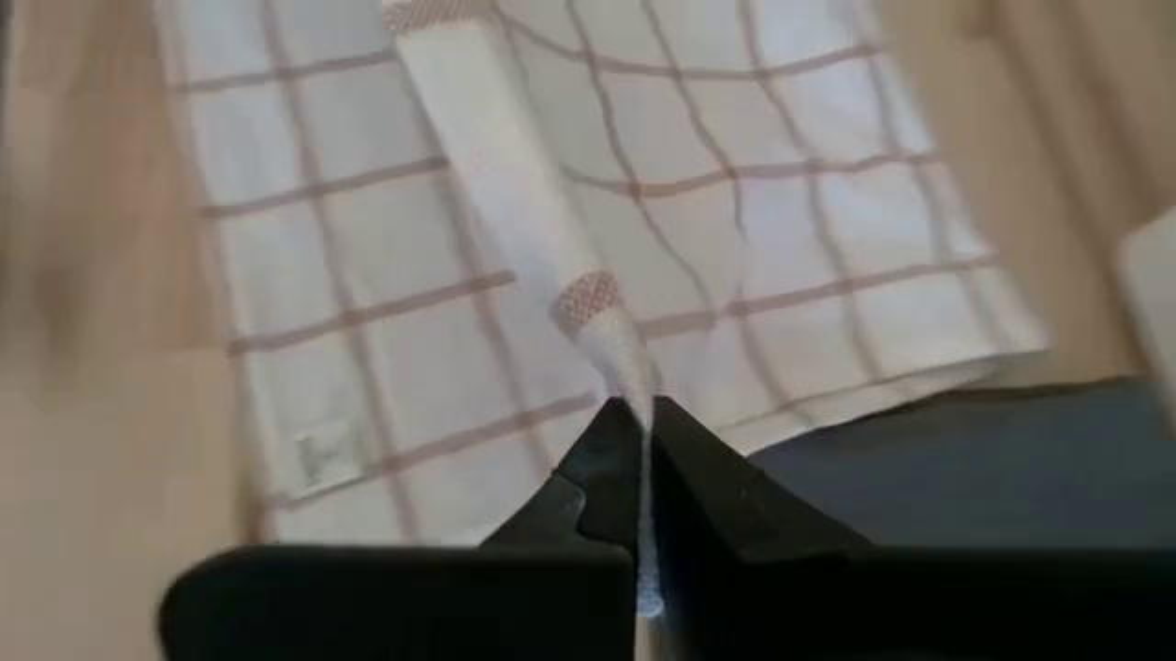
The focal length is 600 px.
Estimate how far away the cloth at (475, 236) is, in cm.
29.7
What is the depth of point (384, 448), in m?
0.246
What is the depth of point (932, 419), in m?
0.274
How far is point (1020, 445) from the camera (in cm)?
27.6
